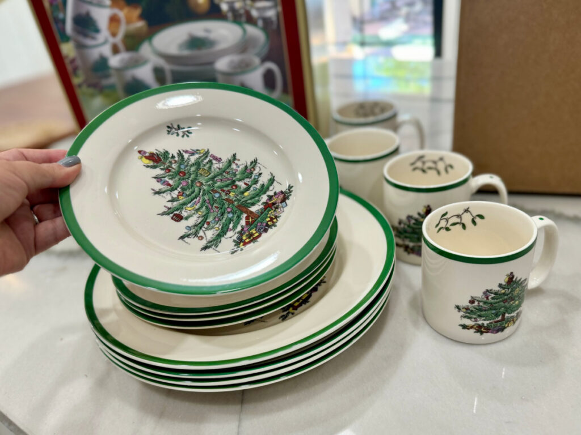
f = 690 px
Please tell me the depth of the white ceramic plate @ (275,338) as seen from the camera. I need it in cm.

53 cm

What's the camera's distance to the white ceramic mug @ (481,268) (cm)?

53 cm

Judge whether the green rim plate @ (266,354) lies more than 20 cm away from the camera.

yes

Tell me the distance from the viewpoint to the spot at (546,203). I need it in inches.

29 in

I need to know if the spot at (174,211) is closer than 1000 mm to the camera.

yes

